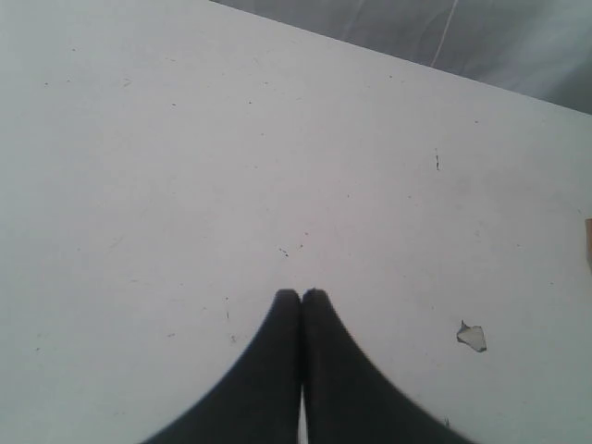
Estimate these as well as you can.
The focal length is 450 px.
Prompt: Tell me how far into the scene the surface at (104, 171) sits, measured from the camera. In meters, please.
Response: I'd estimate 0.339 m.

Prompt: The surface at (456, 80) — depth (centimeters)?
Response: The camera is 63.9 cm from the surface at (456, 80).

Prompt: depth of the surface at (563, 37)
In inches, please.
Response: Maybe 25.3 in.

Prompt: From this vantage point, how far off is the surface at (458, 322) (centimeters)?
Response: I'd estimate 30.9 cm.

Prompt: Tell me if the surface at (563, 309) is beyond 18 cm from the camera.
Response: Yep

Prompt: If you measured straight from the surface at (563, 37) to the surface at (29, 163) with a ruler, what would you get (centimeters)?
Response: approx 67.7 cm

